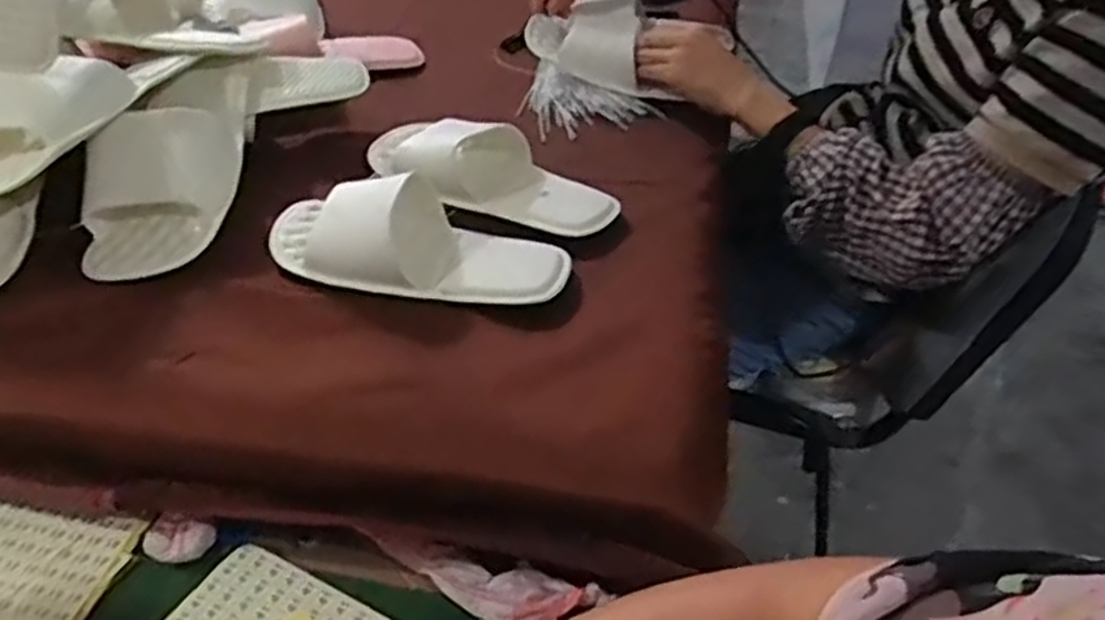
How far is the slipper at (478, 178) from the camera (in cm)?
72.9
